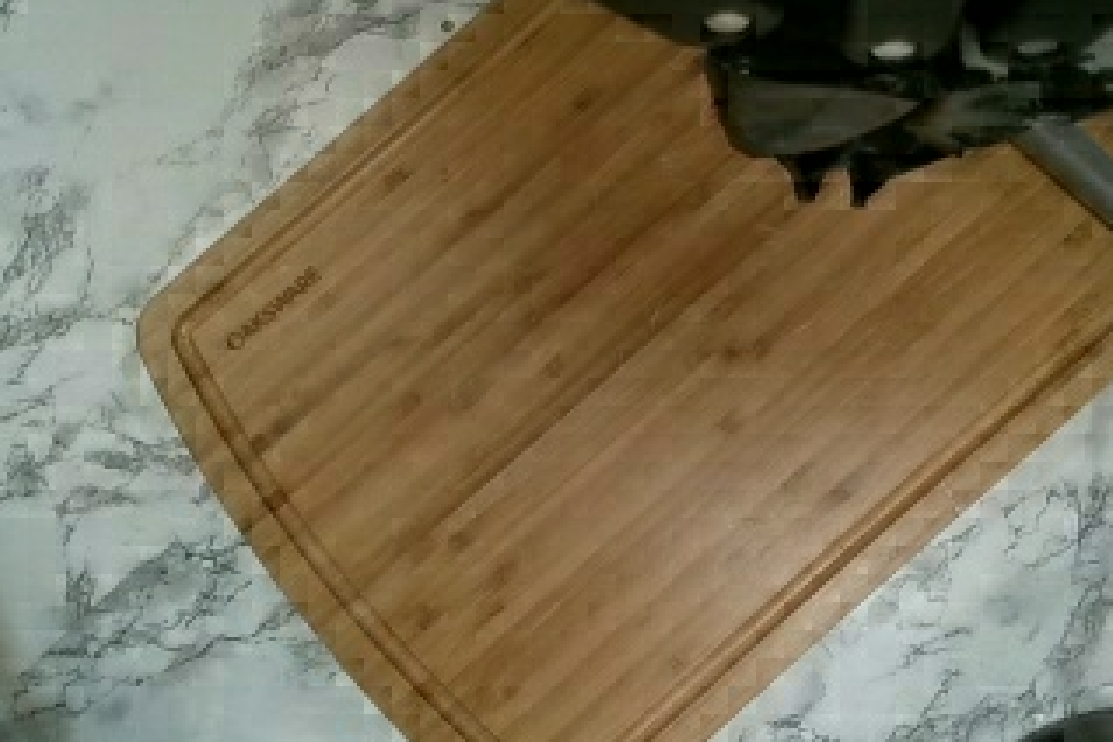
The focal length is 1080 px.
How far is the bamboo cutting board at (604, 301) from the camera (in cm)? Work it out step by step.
Real size ≈ 29.5 cm
Edges: (409, 79), (865, 597)
Apparent size = √((865 - 409)² + (597 - 79)²) = 690 px
Depth = focal length · real size / apparent size = 1080 · 29.5 / 690 = 46.2 cm
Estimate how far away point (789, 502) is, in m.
0.439
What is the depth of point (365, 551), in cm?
45.3
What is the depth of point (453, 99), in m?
0.474
